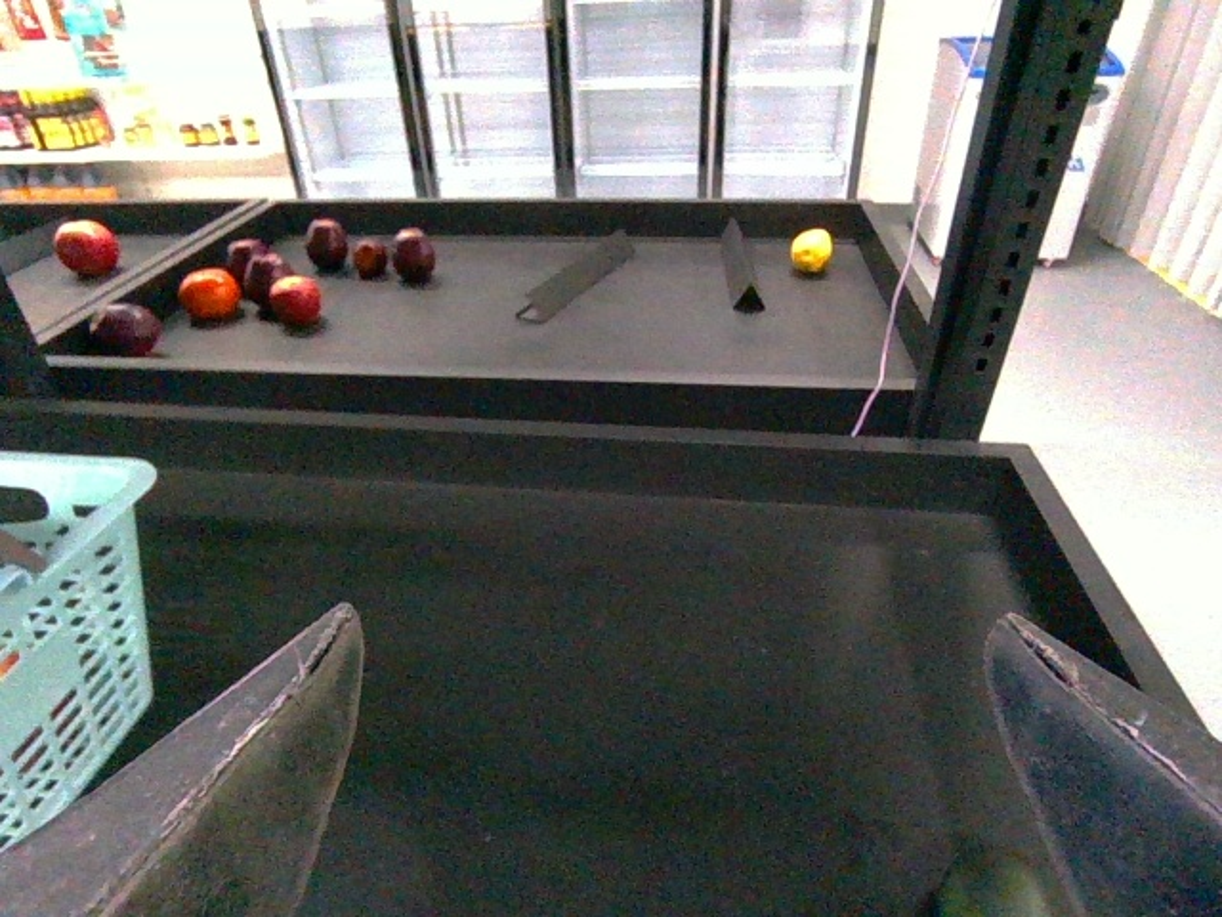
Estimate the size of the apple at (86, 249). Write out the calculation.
Actual span ~ 9.9 cm
Edge pixels: (86, 220), (86, 276)
Span in the image = 276 - 220 = 56 px
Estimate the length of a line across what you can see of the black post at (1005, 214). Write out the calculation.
Actual span ~ 7.5 cm
Edge pixels: (958, 199), (1045, 228)
Span in the image = sqrt((1045 - 958)**2 + (228 - 199)**2) = 92 px
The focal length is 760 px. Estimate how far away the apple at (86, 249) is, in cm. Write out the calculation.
Distance from the camera = focal length * actual span / span in the image = 760 * 9.9 / 56 = 134.4 cm
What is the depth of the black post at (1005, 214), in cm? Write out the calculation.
Distance from the camera = focal length * actual span / span in the image = 760 * 7.5 / 92 = 62.0 cm
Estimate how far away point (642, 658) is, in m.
0.614
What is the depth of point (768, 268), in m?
1.353
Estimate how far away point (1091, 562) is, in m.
0.616
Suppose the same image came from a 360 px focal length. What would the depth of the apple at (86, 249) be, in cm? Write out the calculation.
Distance from the camera = focal length * actual span / span in the image = 360 * 9.9 / 56 = 63.6 cm
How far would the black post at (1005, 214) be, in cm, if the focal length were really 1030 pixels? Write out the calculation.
Distance from the camera = focal length * actual span / span in the image = 1030 * 7.5 / 92 = 84.0 cm
